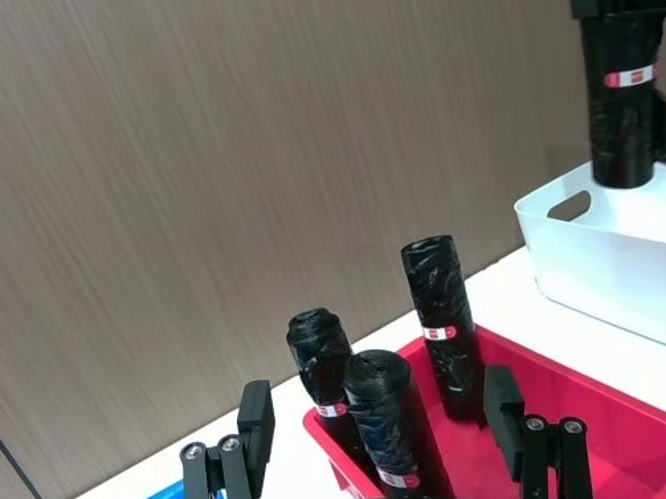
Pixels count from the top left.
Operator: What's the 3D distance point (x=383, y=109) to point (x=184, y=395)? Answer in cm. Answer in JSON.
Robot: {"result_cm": 38.0}
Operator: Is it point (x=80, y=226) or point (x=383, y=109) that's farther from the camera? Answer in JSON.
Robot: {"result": "point (x=383, y=109)"}
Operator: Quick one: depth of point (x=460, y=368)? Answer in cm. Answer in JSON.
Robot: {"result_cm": 43.4}
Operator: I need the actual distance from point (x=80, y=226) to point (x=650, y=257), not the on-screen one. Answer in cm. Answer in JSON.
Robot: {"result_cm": 50.6}
